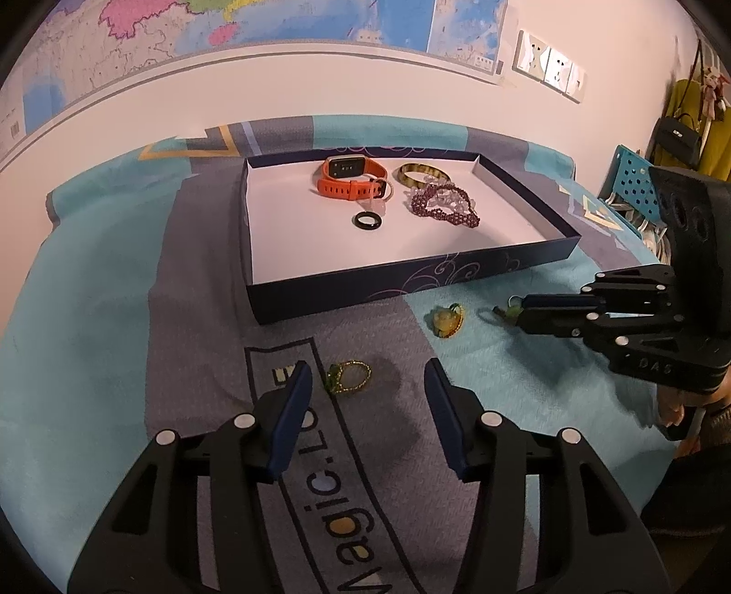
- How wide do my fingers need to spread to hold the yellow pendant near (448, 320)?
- roughly 2.0 cm
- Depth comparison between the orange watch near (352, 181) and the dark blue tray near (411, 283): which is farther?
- the orange watch
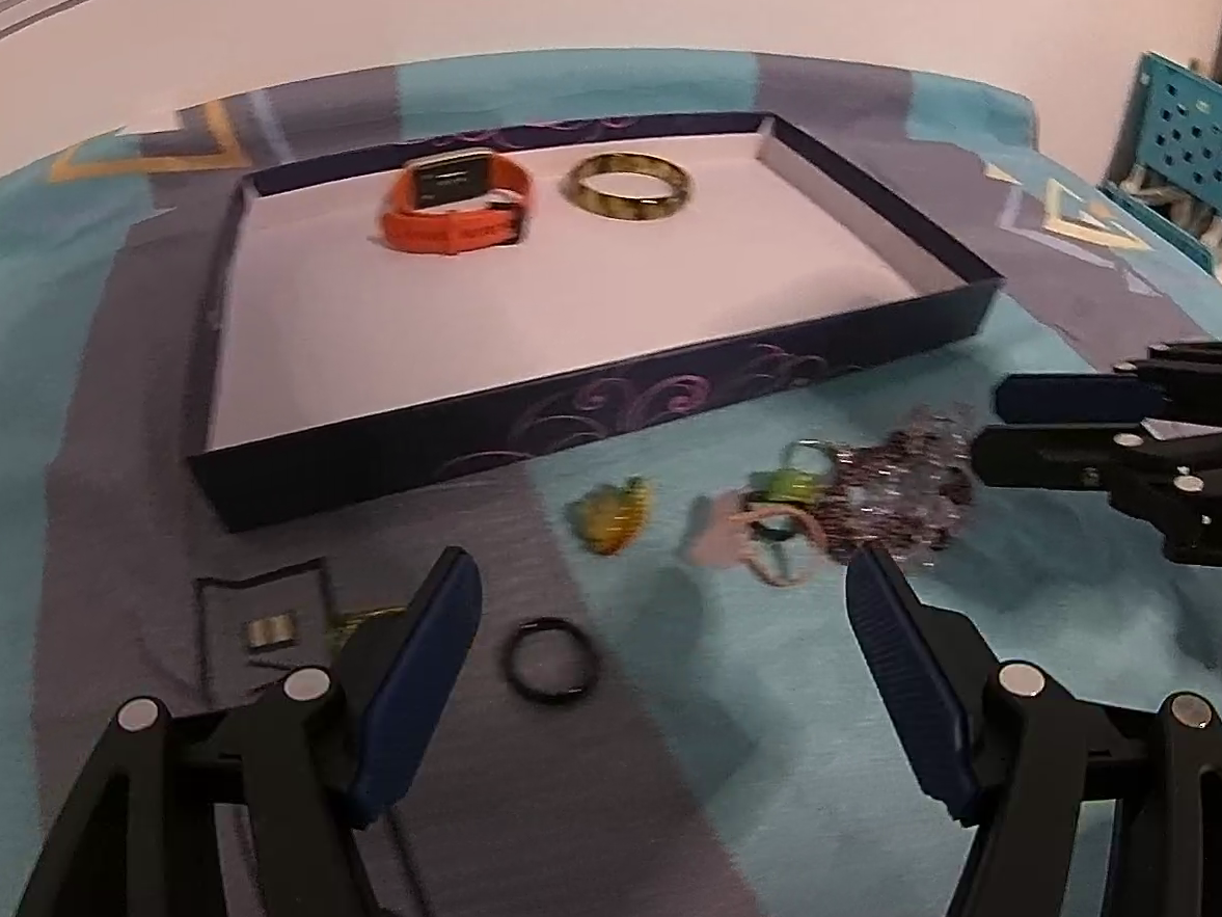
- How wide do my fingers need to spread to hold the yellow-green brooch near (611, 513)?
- roughly 2.3 cm
